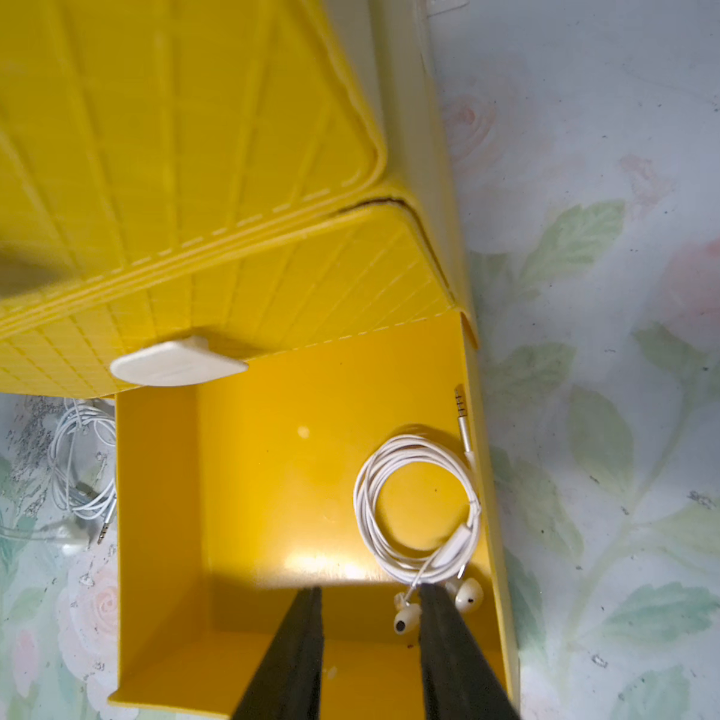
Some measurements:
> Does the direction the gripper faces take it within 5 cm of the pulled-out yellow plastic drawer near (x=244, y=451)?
No
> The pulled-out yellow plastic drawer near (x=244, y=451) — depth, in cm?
25.4 cm
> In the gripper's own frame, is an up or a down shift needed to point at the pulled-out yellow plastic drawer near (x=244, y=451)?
Down
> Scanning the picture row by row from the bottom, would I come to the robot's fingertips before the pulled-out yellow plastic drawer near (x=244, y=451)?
Yes
